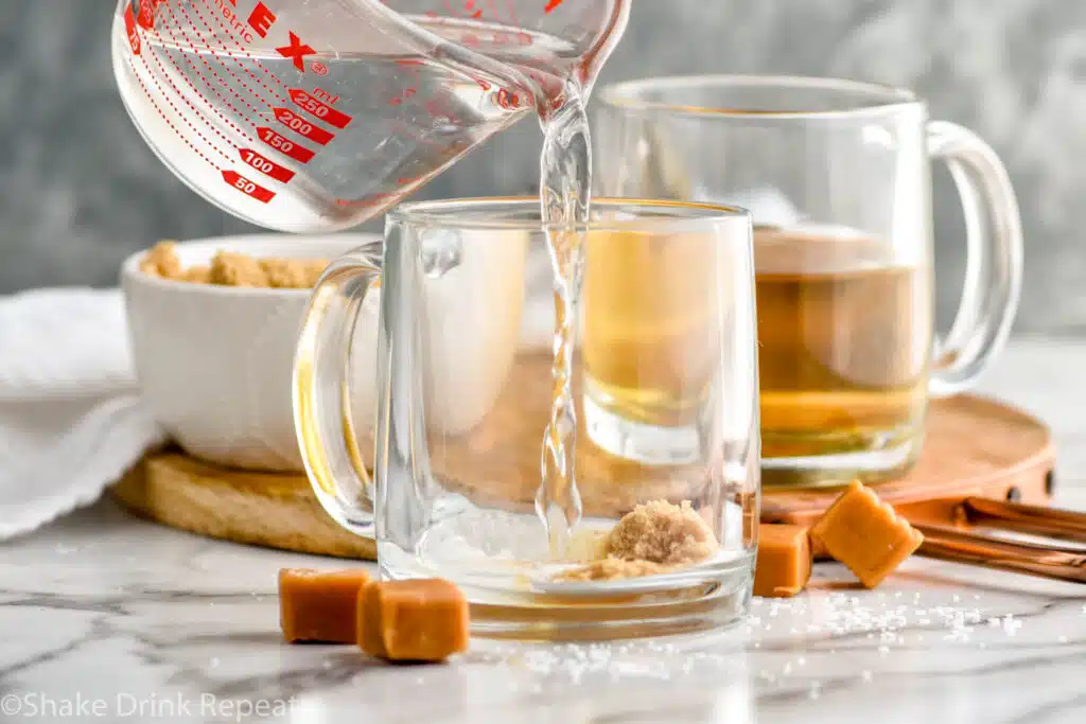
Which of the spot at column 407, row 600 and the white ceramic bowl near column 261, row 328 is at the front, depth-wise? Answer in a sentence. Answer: Pretty sure it's the spot at column 407, row 600.
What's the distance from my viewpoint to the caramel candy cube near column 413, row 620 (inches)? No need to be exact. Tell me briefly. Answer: 22 in.
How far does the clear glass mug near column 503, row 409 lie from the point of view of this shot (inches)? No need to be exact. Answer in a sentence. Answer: The camera is 22 in from the clear glass mug near column 503, row 409.
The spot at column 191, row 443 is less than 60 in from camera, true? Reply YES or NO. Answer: YES
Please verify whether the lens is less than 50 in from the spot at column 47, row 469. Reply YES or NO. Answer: YES
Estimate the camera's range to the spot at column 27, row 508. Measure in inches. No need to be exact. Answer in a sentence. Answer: It's 26 in away.
